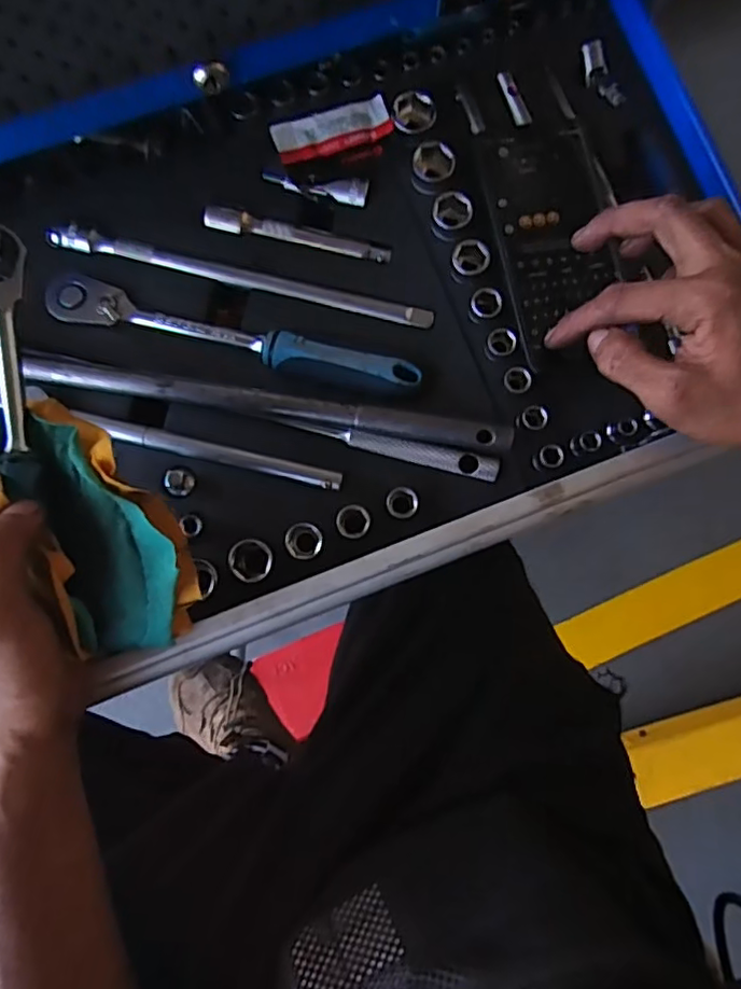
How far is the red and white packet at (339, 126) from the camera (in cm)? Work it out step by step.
Edge pixels: (275, 147), (390, 114)
Real span ~ 8.1 cm
Apparent span = sqrt((390 - 275)**2 + (147 - 114)**2) = 120 px
Focal length ~ 620 px
Distance from the camera = focal length * real span / apparent span = 620 * 8.1 / 120 = 41.9 cm
